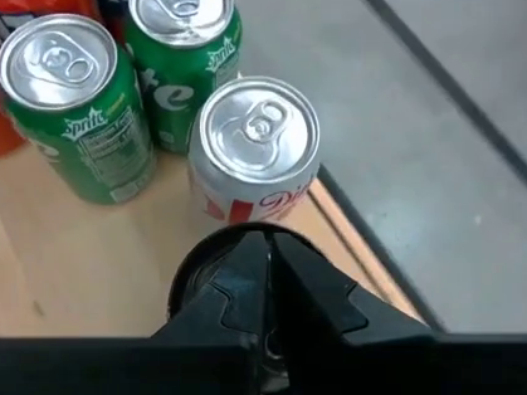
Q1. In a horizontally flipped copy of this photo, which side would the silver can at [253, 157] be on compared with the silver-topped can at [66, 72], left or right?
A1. Left.

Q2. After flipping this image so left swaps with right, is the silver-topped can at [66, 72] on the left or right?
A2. Right.

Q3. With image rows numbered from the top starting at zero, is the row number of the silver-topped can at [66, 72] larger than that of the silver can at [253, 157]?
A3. No.

